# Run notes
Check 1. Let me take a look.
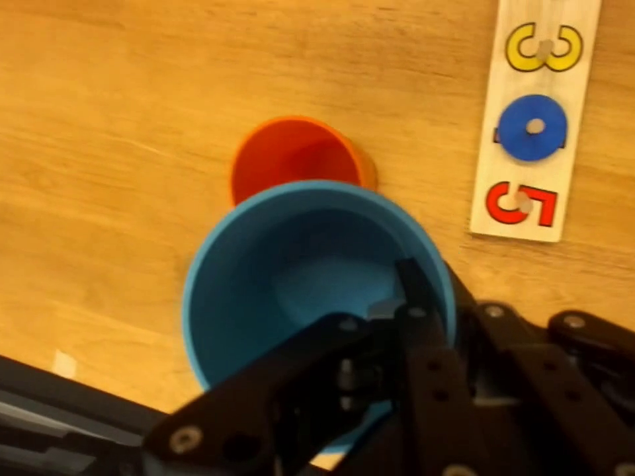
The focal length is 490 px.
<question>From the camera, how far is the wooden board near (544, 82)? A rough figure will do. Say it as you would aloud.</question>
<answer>twenty-eight centimetres</answer>
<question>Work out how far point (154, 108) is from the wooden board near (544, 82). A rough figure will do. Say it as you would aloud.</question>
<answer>twenty-eight centimetres</answer>
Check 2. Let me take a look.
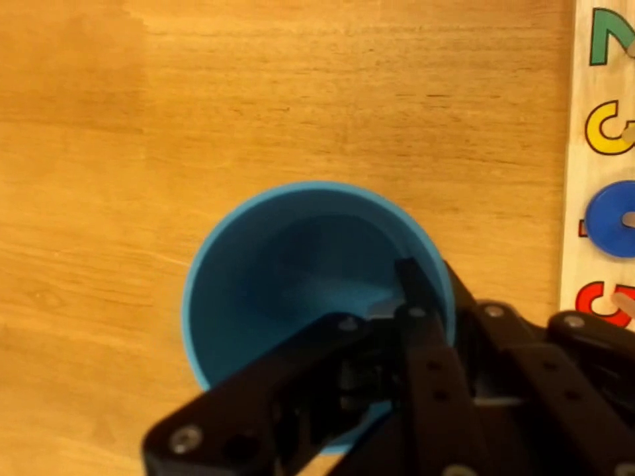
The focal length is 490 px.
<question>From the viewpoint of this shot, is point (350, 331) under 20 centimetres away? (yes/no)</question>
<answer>yes</answer>
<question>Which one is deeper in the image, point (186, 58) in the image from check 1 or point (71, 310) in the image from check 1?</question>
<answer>point (71, 310) in the image from check 1</answer>
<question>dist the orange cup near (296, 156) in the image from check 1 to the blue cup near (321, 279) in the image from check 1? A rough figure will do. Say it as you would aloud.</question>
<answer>fourteen centimetres</answer>
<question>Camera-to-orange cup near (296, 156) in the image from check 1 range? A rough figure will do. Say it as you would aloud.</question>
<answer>thirty-two centimetres</answer>
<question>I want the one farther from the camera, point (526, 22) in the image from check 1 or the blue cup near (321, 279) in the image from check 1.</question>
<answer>point (526, 22) in the image from check 1</answer>
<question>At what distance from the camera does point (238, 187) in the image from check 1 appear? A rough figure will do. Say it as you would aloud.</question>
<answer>twenty-eight centimetres</answer>
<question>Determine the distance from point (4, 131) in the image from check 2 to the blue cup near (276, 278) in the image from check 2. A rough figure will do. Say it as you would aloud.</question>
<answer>thirty centimetres</answer>
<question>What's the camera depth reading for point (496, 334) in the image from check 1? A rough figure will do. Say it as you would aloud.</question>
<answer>eleven centimetres</answer>
